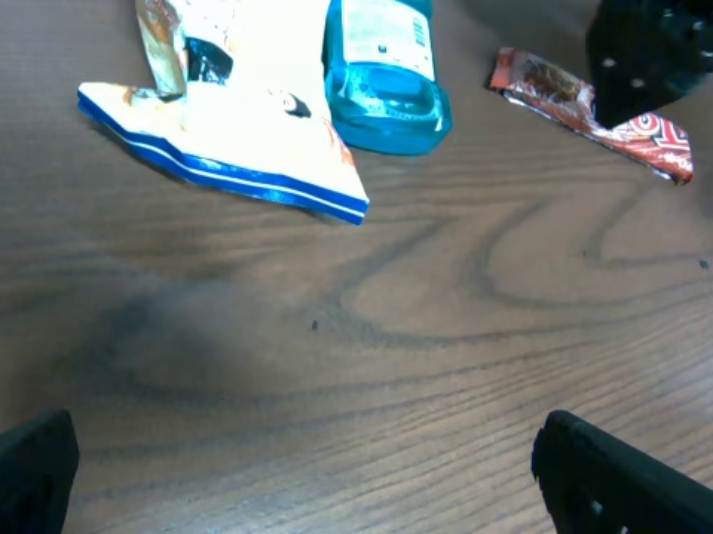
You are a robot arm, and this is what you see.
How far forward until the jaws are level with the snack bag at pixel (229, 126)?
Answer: 5.9 inches
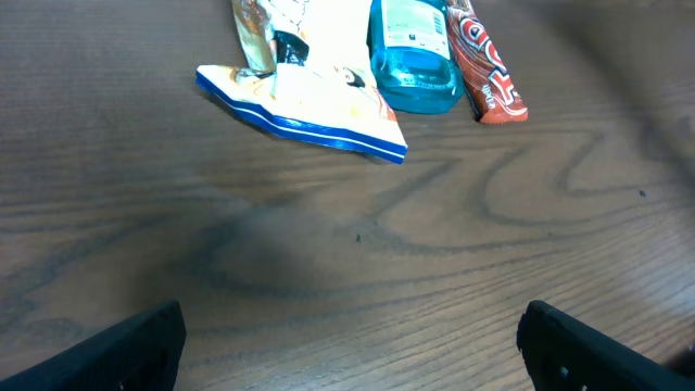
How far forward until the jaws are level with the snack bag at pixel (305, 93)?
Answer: 6.2 inches
